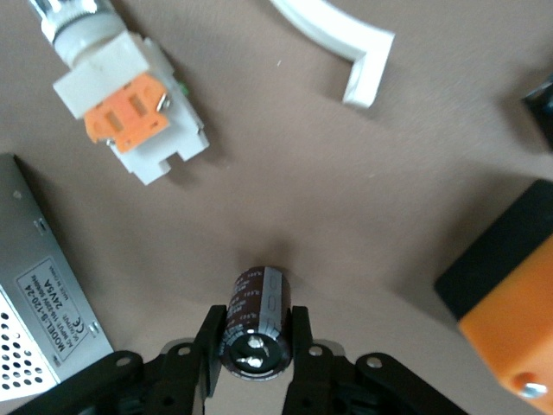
Question: How much further from the camera does point x=381, y=245 appear to be than point x=371, y=73?
(1) 0.052 meters
(2) 0.079 meters
Answer: 1

Question: Estimate how far from the lens point x=436, y=188 is.
(1) 0.160 meters
(2) 0.091 meters
Answer: 1

Question: Estimate the distance that separates point x=381, y=245 and point x=328, y=239.
(1) 0.052 meters
(2) 0.027 meters
Answer: 2

Question: How far is point x=436, y=188 away from point x=364, y=137?
(1) 0.091 meters
(2) 0.063 meters
(3) 0.031 meters
(4) 0.044 meters
Answer: 4

